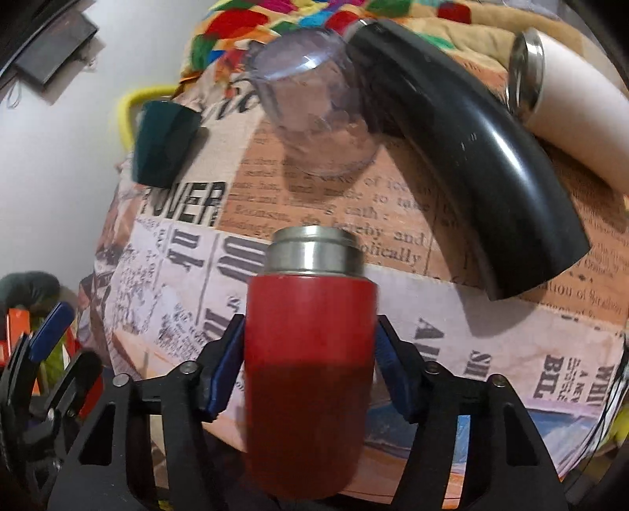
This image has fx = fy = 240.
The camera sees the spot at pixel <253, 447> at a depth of 8.2cm.
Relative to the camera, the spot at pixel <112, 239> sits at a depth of 37.0cm.
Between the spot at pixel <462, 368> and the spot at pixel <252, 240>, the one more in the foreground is the spot at pixel <462, 368>.
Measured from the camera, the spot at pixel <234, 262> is 17.1cm away.
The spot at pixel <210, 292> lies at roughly 17.4cm from the camera.
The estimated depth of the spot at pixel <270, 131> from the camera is 18.8cm.
